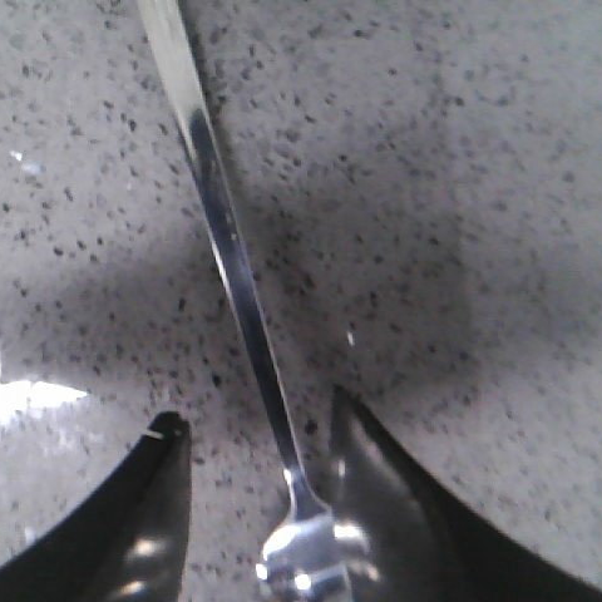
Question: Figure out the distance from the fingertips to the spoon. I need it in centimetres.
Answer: The gap is 6.3 cm.

